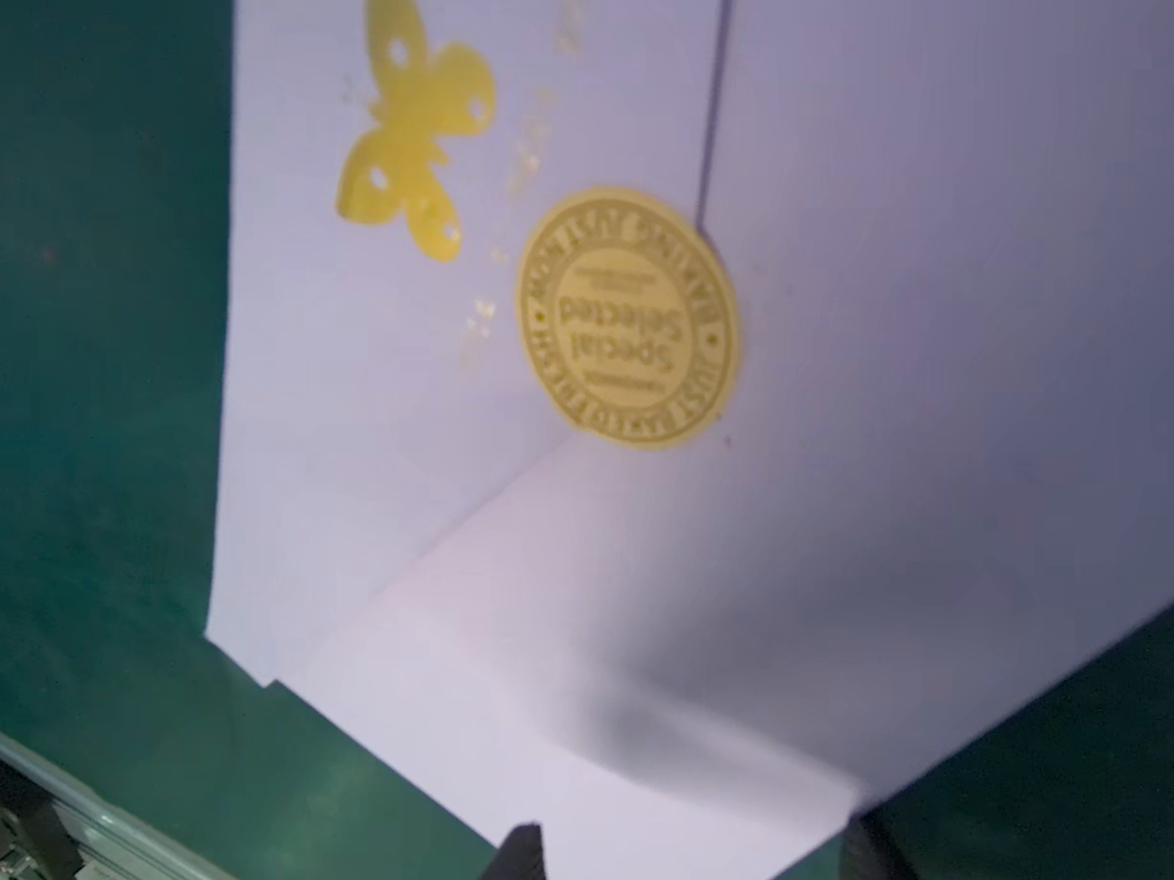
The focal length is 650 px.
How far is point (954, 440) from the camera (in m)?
0.064
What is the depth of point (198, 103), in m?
0.078
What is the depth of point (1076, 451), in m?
0.061
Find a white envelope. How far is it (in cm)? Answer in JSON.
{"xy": [1133, 232], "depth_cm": 5.2}
